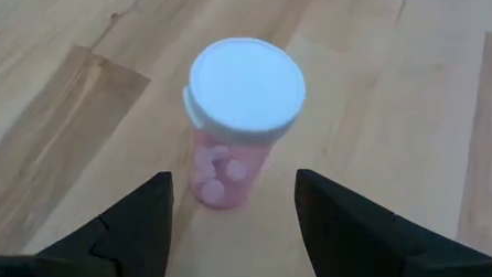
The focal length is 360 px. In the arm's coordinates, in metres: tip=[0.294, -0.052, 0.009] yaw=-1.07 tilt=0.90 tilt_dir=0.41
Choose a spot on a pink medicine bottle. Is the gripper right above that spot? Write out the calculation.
Pink medicine bottle: pixel (238, 121)
Where the gripper would land: (234, 187)
Error right in the picture ≈ -0.006 m
Error up in the picture ≈ 0.000 m
Picture right, in the arm's axes = (cos(yaw), sin(yaw)) = (cos(-1.07), sin(-1.07)) = (0.480, -0.877)
Picture up, in the arm's axes = (-sin(yaw), cos(yaw)) = (0.877, 0.480)
Move = error right × picture right + error up × picture up = -0.006 × (0.480, -0.877) + 0.000 × (0.877, 0.480) = (-0.003, 0.005) m
New position = tip + move = (0.294, -0.052) + (-0.003, 0.005) = (0.291, -0.047) m
Distance to move = √((-0.003)² + 0.005²) = 0.006 m
Lined up (within 0.02 m)? 0.006 < 0.02, so yes
